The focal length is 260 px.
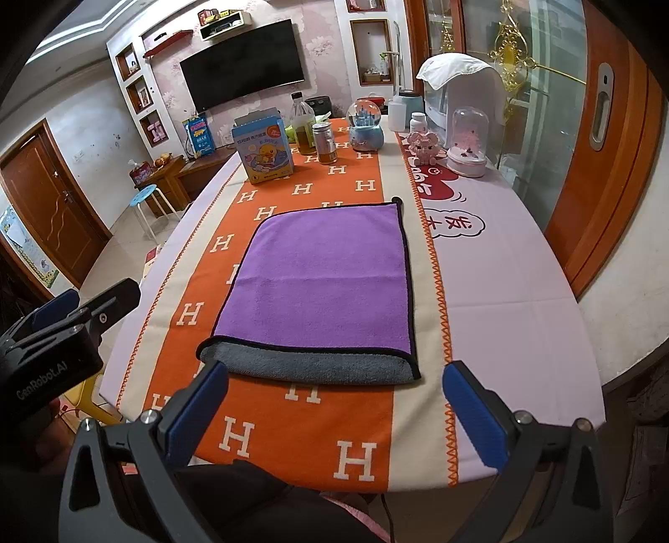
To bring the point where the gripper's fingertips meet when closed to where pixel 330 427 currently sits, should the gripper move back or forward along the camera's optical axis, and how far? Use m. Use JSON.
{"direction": "forward", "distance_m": 0.135}

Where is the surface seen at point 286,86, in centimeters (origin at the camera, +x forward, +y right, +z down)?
(172.7, -44.1, -179.6)

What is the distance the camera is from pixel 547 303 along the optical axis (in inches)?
11.97

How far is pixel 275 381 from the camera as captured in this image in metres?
0.31

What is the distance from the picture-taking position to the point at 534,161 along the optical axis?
1.791 feet

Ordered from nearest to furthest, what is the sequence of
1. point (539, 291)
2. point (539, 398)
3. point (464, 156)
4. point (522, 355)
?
point (539, 398) → point (522, 355) → point (539, 291) → point (464, 156)

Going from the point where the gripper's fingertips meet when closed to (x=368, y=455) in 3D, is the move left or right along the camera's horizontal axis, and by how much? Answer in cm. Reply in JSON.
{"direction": "right", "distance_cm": 3.5}

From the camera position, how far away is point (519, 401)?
235 mm

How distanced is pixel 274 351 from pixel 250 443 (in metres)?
0.12

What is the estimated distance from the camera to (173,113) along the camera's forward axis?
1.80 m

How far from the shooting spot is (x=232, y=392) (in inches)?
11.96

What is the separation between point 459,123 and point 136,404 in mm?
877

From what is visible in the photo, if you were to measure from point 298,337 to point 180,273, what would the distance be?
0.32 m

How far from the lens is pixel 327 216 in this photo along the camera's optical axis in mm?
486

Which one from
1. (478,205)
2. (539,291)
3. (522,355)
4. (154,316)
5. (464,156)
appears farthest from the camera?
(464,156)

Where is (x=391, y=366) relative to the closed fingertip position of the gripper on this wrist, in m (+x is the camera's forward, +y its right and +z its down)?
(0.148, 0.062, 0.054)

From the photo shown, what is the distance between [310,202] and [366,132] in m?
0.30

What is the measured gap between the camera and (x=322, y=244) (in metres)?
0.44

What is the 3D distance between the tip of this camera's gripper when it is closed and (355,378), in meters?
0.17

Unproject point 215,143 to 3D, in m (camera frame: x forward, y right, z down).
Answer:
(2.163, -1.270, -1.522)

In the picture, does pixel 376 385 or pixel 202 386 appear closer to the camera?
pixel 202 386

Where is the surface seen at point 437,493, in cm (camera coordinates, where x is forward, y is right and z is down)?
(20.3, 11.6, 23.6)

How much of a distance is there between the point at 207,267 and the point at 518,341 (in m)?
0.56

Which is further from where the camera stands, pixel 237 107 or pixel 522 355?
pixel 237 107

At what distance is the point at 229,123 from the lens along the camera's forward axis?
2.00 m

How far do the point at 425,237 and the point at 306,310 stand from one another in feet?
0.78

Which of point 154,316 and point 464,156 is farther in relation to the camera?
point 464,156
